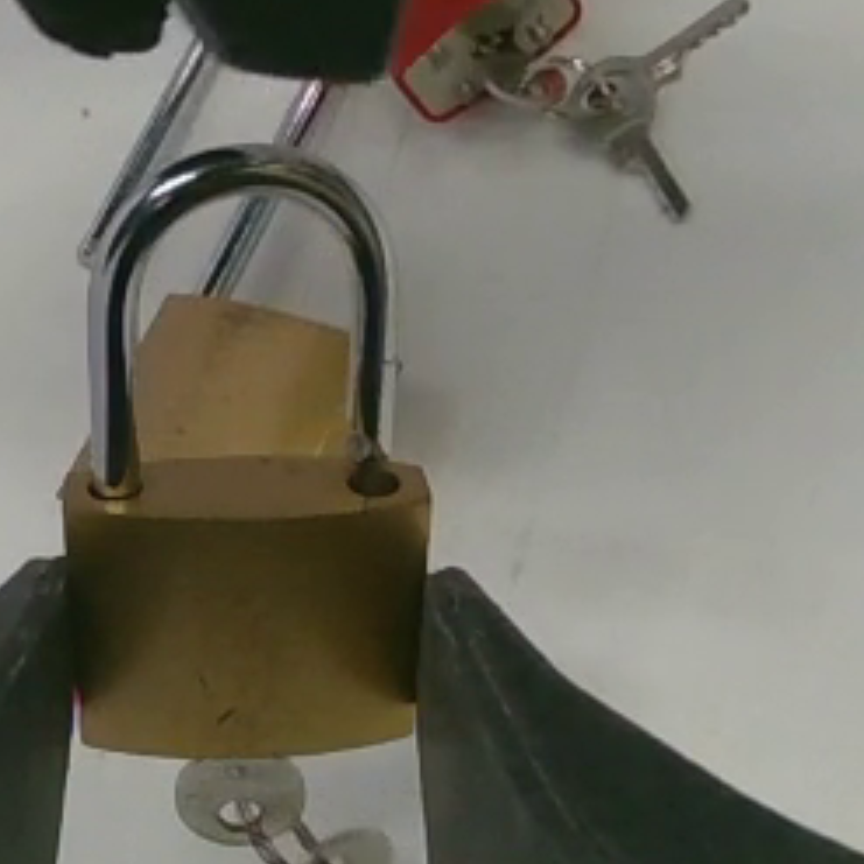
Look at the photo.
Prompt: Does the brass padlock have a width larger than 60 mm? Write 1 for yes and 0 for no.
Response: 0

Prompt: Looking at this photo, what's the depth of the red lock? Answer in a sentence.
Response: The red lock sits 230 mm from the camera.

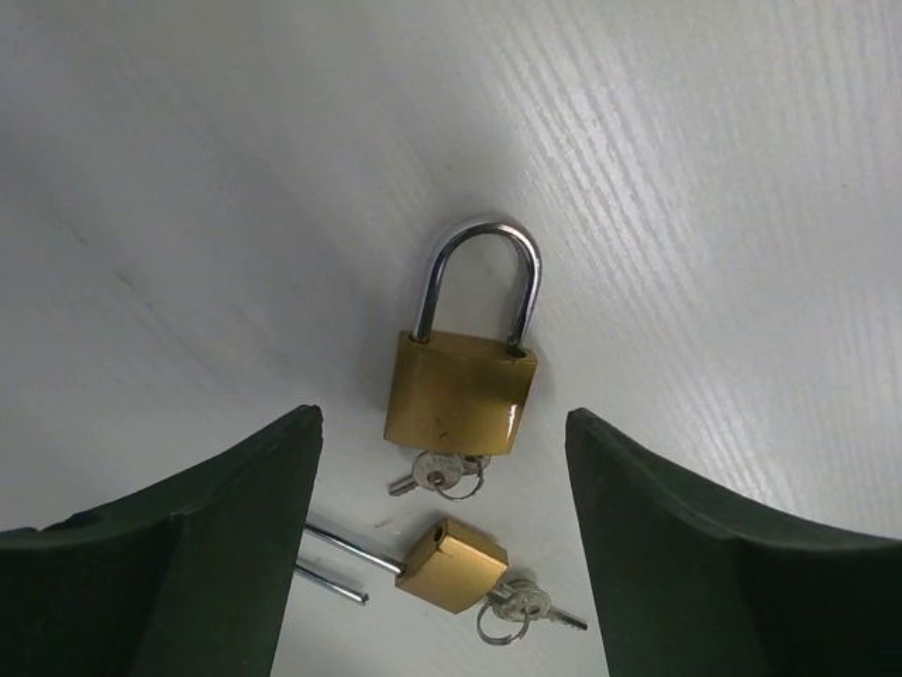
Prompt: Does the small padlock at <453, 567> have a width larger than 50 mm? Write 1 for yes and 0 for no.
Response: 0

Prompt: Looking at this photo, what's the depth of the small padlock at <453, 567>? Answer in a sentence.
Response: The small padlock at <453, 567> sits 179 mm from the camera.

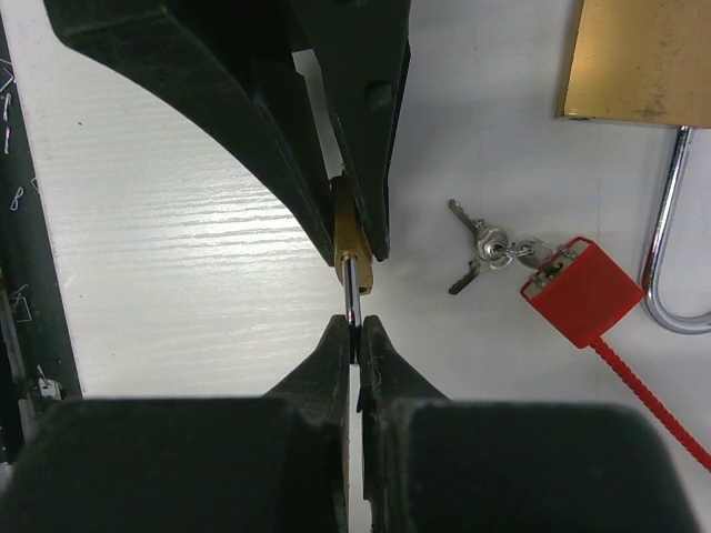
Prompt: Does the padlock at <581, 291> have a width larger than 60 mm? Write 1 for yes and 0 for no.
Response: 0

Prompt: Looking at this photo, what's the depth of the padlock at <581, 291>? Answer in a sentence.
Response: The padlock at <581, 291> sits 165 mm from the camera.

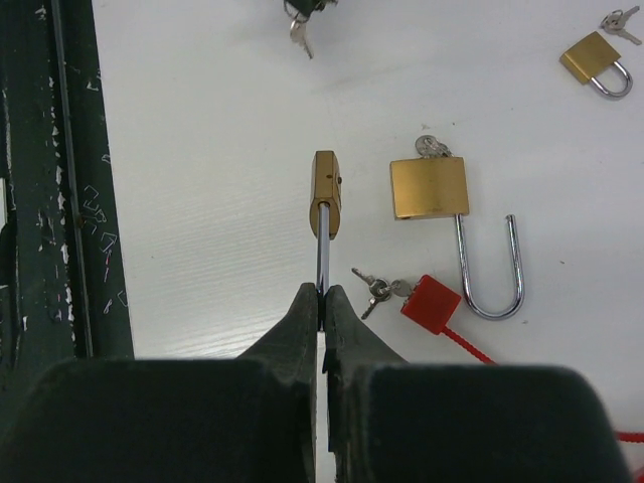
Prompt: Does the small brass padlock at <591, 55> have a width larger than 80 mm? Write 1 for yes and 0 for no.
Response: 0

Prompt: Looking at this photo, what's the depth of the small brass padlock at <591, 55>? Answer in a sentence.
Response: The small brass padlock at <591, 55> sits 323 mm from the camera.

